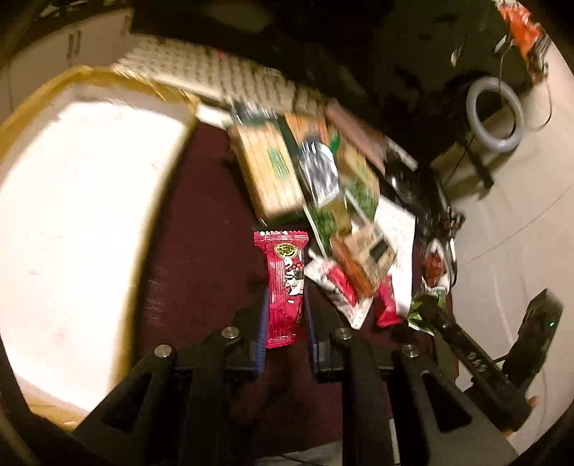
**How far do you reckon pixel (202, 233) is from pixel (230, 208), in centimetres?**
4 centimetres

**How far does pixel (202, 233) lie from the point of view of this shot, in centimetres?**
17 centimetres

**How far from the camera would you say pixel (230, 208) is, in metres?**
0.19 metres

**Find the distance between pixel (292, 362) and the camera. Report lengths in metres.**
0.15 metres

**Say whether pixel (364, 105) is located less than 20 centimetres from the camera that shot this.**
no

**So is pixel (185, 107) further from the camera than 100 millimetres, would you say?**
yes

